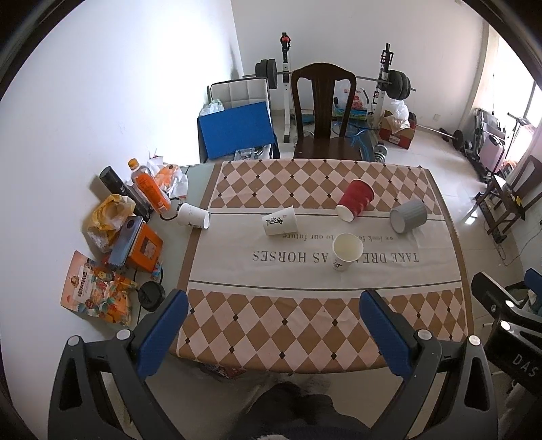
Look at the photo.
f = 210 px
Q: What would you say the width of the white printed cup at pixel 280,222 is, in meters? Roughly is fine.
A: I'd estimate 0.06 m.
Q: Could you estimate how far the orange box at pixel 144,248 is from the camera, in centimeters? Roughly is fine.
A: About 51 cm.
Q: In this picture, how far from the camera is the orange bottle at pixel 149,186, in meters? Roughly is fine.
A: I'd say 0.55 m.
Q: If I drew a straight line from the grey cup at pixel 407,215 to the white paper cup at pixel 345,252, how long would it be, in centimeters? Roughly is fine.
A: They're about 22 cm apart.
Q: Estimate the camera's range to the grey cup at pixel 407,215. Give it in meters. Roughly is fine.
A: 0.49 m.
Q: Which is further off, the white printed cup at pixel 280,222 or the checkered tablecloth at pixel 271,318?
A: the white printed cup
